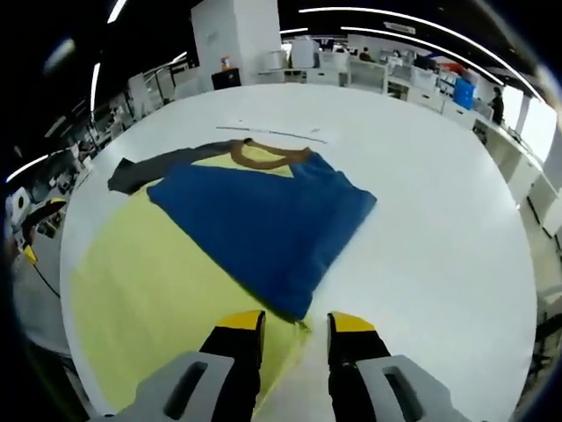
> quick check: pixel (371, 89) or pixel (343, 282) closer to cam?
pixel (343, 282)
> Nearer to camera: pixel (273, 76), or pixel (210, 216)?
pixel (210, 216)
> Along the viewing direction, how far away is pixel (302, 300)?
0.129 metres
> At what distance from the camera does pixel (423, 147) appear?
0.284 metres
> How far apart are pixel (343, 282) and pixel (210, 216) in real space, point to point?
0.149 metres
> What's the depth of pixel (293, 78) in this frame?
2.014 metres
